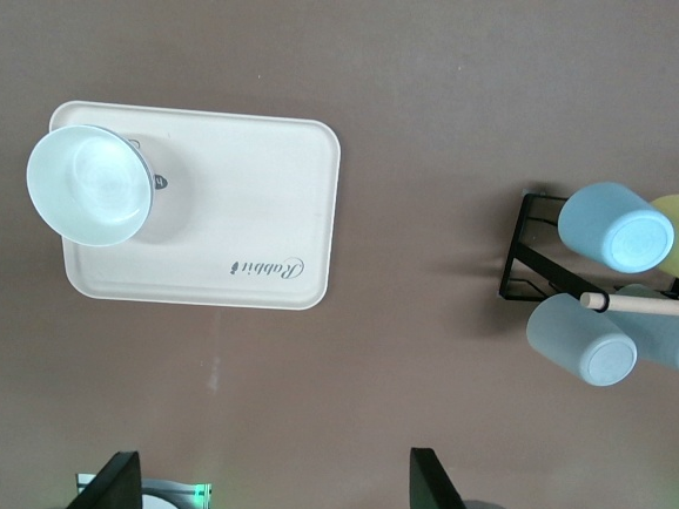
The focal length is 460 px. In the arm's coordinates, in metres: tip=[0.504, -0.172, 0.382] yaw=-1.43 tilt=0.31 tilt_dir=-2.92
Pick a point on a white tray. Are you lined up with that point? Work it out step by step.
White tray: at (236, 233)
Spot straight below the gripper: (287, 209)
Gap right in the picture ≈ -0.060 m
Gap up in the picture ≈ -0.027 m
Picture right, in the arm's axes = (cos(yaw), sin(yaw)) = (cos(-1.43), sin(-1.43)) = (0.140, -0.990)
Picture up, in the arm's axes = (-sin(yaw), cos(yaw)) = (0.990, 0.140)
Move = gap right × picture right + gap up × picture up = -0.060 × (0.140, -0.990) + (-0.027) × (0.990, 0.140) = (-0.035, 0.056) m
New position = tip + move = (0.504, -0.172) + (-0.035, 0.056) = (0.469, -0.116) m
Distance to move = √((-0.035)² + 0.056²) = 0.066 m
Lined up (within 0.02 m)? 0.066 ≥ 0.02, so no
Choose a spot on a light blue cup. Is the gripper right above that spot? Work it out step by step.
Light blue cup: at (610, 225)
Spot straight below the gripper: (287, 209)
Gap right in the picture ≈ 0.279 m
Gap up in the picture ≈ 0.012 m (as if seen from straight overhead; perspective puts the point's pixel below the landing spot)
Picture right, in the arm's axes = (cos(yaw), sin(yaw)) = (cos(-1.43), sin(-1.43)) = (0.140, -0.990)
Picture up, in the arm's axes = (-sin(yaw), cos(yaw)) = (0.990, 0.140)
Move = gap right × picture right + gap up × picture up = 0.279 × (0.140, -0.990) + 0.012 × (0.990, 0.140) = (0.051, -0.275) m
New position = tip + move = (0.504, -0.172) + (0.051, -0.275) = (0.555, -0.447) m
Distance to move = √(0.051² + (-0.275)²) = 0.280 m
Lined up (within 0.02 m)? 0.280 ≥ 0.02, so no
